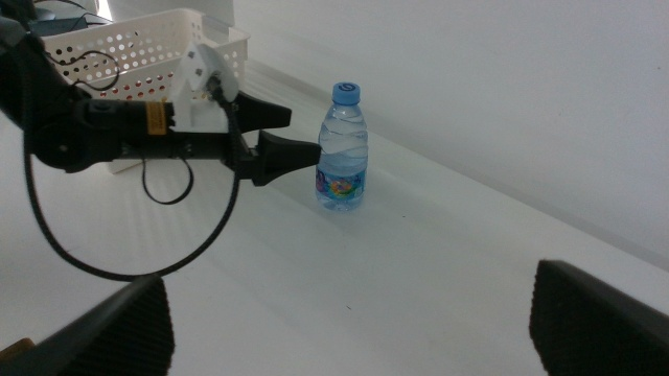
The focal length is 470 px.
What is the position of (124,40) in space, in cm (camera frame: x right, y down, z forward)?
(-32.3, -24.0, 76.0)

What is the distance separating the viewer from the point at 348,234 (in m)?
0.58

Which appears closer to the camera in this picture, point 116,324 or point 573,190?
point 116,324

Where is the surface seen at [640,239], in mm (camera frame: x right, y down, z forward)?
(406, 64, 615)

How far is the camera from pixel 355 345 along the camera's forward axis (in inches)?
18.13

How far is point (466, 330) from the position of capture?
48.3 centimetres

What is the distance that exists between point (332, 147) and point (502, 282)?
25.0cm

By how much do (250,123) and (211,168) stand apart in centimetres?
20.8

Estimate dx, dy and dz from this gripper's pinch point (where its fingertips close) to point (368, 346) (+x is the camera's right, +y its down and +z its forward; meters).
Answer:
(0.033, 0.120, 0.342)

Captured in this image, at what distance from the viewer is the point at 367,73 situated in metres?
0.80

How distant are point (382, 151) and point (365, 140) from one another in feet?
0.53

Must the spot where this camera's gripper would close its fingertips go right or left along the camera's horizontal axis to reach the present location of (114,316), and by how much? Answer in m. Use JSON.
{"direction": "left", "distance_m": 0.051}

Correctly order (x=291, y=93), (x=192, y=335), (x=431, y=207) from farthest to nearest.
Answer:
1. (x=291, y=93)
2. (x=431, y=207)
3. (x=192, y=335)

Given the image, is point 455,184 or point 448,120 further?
point 448,120

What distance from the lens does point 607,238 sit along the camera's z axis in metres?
0.64

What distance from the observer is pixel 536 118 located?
0.64m

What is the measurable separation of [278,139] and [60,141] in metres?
0.18

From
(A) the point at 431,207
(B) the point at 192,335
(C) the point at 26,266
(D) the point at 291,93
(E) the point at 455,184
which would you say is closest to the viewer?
(B) the point at 192,335

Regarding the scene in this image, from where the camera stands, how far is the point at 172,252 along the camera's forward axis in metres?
0.55

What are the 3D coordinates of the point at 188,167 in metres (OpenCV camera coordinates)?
(-0.194, -0.032, 0.663)

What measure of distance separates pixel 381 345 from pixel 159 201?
1.118 ft

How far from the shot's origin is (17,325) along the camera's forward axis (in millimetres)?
456

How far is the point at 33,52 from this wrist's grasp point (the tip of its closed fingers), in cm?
35.5

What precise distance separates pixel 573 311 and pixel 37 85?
399mm

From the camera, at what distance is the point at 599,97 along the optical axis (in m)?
0.57

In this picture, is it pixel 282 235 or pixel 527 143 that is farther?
pixel 527 143

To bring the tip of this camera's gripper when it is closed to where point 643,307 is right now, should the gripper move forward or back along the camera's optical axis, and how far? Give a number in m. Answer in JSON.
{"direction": "back", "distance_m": 0.025}
